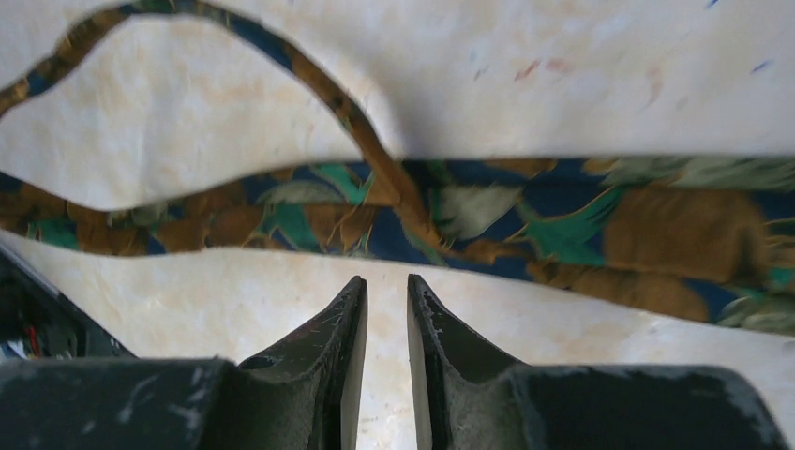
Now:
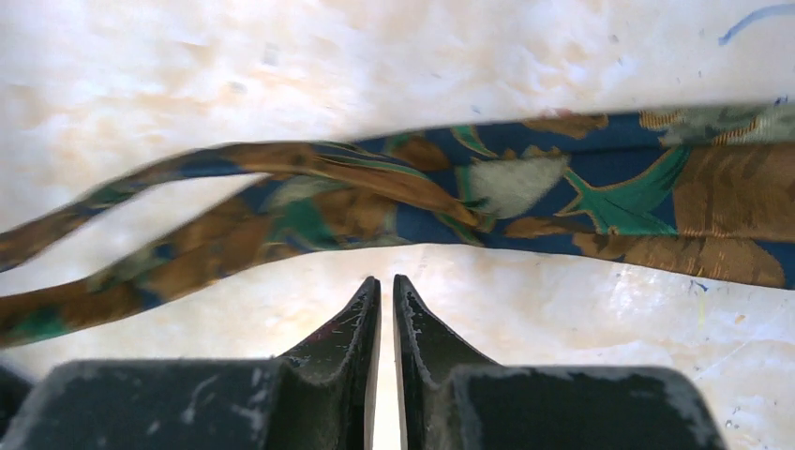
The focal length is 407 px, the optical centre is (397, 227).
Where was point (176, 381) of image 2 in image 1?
on the gripper
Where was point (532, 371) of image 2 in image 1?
on the gripper
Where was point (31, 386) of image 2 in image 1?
[50, 294]
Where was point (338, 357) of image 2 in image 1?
on the gripper
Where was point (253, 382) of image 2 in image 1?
on the gripper
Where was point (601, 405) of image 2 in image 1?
on the gripper
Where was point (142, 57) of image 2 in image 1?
out of view
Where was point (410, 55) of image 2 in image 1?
out of view
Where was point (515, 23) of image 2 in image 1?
out of view
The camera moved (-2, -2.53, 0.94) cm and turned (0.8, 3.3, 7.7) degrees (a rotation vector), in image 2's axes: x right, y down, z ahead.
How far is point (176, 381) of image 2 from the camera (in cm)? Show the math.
Same point in image 1: it moves with the camera, so can't triangulate
Estimated depth: about 3.2 cm
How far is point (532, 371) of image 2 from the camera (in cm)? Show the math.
Same point in image 1: it moves with the camera, so can't triangulate
Estimated depth: about 3.3 cm
